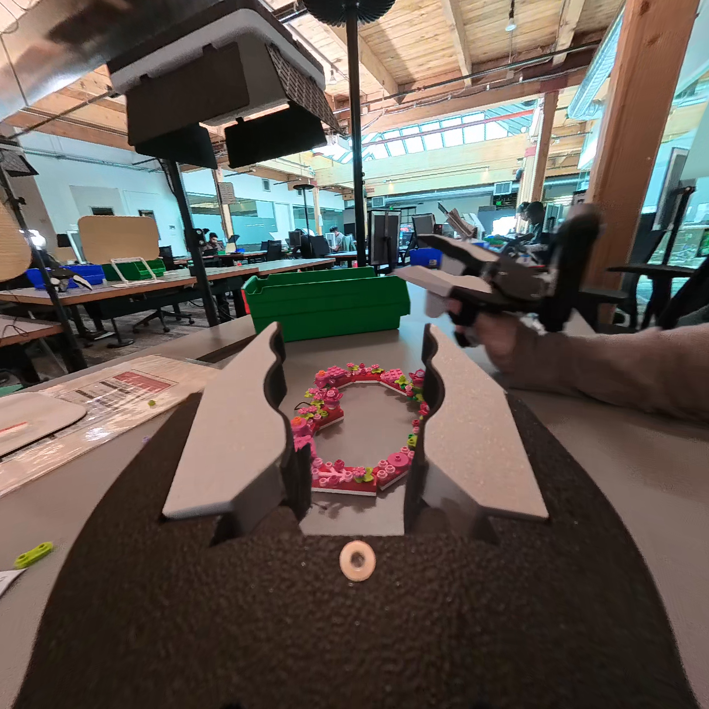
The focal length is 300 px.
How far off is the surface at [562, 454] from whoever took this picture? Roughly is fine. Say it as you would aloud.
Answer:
Seven centimetres
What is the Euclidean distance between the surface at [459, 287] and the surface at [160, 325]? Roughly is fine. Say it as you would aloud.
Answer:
Four hundred forty-eight centimetres
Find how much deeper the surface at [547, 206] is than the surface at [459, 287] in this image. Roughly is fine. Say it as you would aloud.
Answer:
Three hundred thirty-nine centimetres
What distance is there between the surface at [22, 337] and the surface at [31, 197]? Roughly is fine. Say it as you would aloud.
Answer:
Six hundred thirteen centimetres
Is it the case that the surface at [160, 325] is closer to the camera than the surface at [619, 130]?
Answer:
Nope
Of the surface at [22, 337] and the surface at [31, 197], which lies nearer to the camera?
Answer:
The surface at [22, 337]
